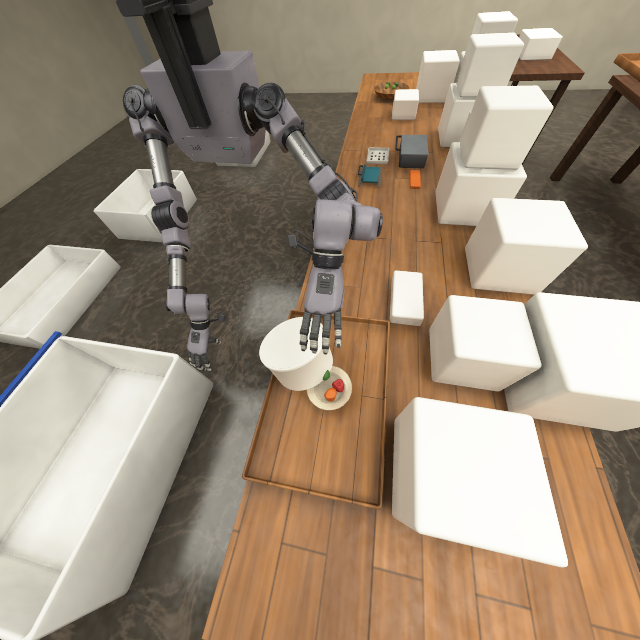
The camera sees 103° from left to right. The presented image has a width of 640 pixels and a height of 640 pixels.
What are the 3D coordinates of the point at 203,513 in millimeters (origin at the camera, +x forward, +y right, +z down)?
(1415, -649, 1078)

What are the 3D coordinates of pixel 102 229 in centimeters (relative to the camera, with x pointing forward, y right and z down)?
(290.2, -248.4, -103.4)

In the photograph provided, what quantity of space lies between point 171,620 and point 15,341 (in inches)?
89.25

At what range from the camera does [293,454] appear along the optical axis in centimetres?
77.9

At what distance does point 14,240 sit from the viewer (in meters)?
2.893

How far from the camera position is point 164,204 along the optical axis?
2.799ft

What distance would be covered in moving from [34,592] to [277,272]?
2.225 metres

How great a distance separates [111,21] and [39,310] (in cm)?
545.7

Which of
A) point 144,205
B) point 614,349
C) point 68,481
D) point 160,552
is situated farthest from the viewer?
point 144,205

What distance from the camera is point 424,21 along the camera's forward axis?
3863 mm

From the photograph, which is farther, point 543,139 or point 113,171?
point 113,171

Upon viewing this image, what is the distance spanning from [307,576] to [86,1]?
7.371 m

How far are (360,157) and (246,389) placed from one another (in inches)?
70.28

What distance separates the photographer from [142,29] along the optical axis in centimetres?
452.3

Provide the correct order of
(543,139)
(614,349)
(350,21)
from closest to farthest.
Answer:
(614,349)
(543,139)
(350,21)

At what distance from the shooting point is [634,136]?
3273mm

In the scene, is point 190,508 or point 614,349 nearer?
point 614,349

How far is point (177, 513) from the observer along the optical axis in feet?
4.667

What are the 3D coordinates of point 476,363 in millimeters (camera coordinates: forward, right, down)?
(708, 436, 121)

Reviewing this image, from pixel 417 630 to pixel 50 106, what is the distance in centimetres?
635.6

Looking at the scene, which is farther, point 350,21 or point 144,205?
point 350,21

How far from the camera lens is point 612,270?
7.032ft

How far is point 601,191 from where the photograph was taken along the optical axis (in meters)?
2.715
